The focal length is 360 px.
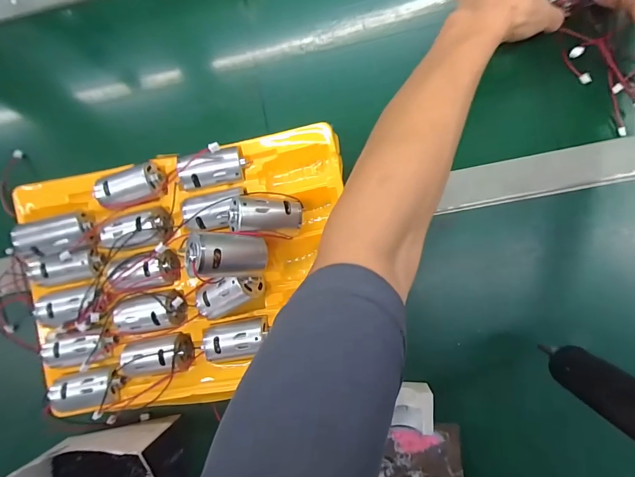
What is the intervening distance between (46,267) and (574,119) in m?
0.553

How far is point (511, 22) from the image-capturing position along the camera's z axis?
0.289 metres

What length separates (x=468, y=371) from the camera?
0.396 metres

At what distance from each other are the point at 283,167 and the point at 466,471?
0.362m

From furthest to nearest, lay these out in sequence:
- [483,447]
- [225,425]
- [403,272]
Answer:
[483,447] > [403,272] > [225,425]

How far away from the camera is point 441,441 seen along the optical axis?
350 mm

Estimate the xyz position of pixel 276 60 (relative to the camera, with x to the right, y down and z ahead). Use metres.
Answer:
(-0.046, -0.203, 0.406)

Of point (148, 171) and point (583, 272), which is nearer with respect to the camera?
point (148, 171)

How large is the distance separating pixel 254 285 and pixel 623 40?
0.429 m

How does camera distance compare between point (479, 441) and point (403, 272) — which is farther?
point (479, 441)

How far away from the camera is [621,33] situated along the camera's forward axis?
34.9cm

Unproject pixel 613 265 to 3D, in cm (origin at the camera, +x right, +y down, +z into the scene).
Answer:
(31.4, 2.8, 37.8)

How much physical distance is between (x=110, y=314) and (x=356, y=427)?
28.4 centimetres

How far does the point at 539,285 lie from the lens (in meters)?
0.398

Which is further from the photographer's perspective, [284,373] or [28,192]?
[28,192]

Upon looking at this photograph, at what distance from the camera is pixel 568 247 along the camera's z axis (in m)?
0.393

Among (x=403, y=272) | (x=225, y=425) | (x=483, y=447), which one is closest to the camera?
(x=225, y=425)

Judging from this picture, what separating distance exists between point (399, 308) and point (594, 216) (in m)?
0.327

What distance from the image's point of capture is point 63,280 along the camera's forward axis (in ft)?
1.114

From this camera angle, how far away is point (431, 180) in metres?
0.217

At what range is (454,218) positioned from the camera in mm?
411

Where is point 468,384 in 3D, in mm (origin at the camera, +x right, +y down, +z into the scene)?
(167, 161, 392)

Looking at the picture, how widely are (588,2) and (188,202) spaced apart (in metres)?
0.427
